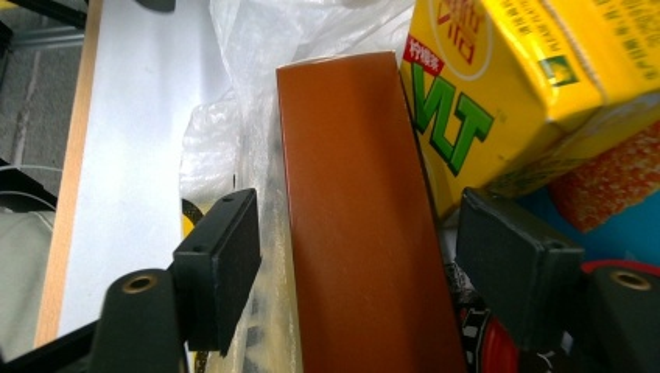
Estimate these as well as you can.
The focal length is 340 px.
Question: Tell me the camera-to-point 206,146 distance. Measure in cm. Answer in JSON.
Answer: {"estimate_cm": 17.3}

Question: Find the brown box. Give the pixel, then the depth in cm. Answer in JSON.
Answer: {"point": [358, 216], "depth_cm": 11.0}

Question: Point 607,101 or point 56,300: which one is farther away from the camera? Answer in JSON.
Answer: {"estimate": "point 56,300"}

